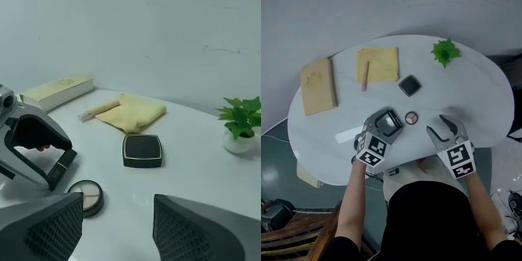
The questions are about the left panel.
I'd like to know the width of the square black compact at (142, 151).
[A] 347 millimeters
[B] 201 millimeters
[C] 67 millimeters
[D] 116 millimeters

C

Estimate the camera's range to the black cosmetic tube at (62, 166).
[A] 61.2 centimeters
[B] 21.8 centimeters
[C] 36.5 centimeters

B

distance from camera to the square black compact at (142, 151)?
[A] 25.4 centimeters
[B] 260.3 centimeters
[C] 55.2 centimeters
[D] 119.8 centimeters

A

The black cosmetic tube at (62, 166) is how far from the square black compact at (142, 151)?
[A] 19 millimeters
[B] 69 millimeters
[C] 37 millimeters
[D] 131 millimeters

D

